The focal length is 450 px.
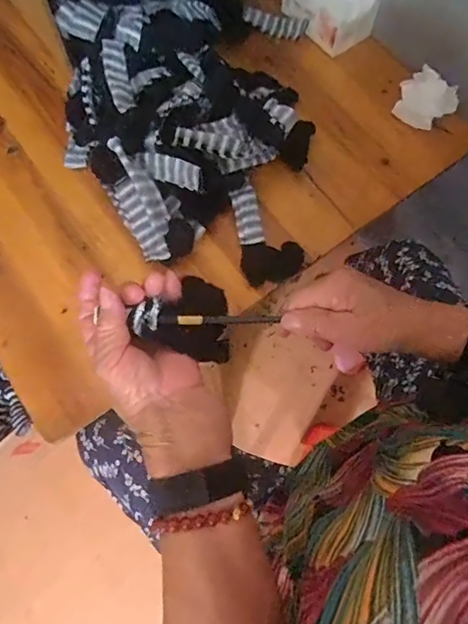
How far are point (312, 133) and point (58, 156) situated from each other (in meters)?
0.37

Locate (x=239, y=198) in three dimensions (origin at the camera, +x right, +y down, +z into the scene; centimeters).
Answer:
(0.7, -15.8, 63.1)

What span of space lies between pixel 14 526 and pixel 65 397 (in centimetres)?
54.6

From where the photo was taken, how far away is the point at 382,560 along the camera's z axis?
238mm

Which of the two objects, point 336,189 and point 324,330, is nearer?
point 324,330

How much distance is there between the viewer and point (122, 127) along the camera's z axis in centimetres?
59.8

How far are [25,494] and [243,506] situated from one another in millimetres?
804

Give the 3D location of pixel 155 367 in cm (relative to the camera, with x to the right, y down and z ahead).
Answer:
(-5.7, 4.0, 33.0)

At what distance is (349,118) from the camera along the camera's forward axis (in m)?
0.69

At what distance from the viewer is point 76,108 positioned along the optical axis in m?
0.63

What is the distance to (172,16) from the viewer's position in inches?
25.94

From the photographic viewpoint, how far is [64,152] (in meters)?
0.66

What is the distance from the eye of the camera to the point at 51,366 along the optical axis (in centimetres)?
55.8

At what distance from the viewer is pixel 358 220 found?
634mm

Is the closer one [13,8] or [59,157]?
[59,157]

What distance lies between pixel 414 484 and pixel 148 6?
70.3 centimetres

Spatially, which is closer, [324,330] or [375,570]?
[375,570]

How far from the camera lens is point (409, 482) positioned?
0.29 m

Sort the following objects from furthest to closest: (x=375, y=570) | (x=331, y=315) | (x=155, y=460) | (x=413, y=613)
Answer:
(x=331, y=315) > (x=155, y=460) > (x=375, y=570) > (x=413, y=613)

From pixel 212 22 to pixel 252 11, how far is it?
4.70 inches

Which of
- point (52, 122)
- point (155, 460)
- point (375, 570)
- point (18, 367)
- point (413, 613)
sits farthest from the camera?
point (52, 122)

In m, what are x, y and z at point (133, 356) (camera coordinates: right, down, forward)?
(-0.072, 0.032, 0.325)

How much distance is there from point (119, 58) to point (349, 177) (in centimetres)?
36.2
